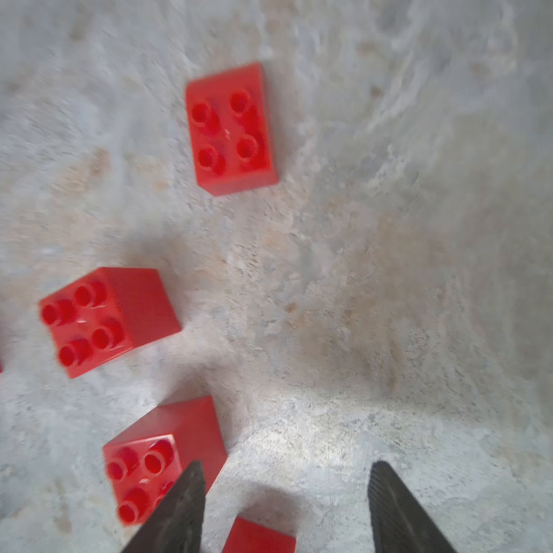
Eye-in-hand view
| the small red lego brick at pixel [110, 313] z-depth (cm) | 12.0 |
| the small red lego brick at pixel [110, 313] real width (cm) | 3.1 |
